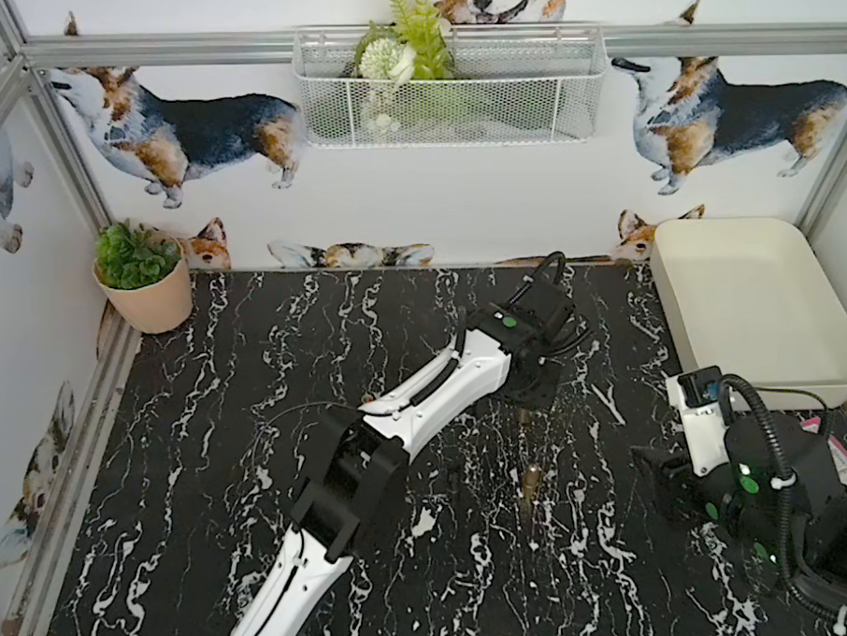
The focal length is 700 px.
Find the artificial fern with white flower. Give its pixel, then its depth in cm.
(411, 44), 83.4 cm
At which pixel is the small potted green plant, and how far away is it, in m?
(144, 272), 1.052 m
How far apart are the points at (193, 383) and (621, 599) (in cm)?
69.6
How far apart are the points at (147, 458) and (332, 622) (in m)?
0.37
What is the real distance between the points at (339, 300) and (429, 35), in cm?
50.2
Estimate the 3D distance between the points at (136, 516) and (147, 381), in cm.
23.9
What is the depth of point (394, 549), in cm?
91.3
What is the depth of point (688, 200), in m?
1.18
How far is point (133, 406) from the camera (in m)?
1.06
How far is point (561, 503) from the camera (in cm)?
95.5
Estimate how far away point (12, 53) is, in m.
0.92
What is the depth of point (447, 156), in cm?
111.3
